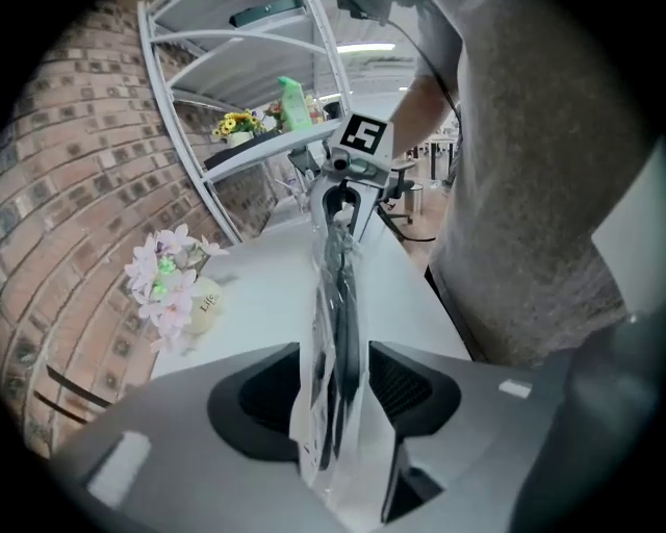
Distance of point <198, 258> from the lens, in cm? The camera is 23.7 cm from point <198, 258>.
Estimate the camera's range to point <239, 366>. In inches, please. The camera is 2.7 in from point <239, 366>.
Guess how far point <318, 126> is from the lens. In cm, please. Approximately 39.8 cm.
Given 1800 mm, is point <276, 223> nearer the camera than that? Yep.
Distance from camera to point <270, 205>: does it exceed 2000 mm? Nope.
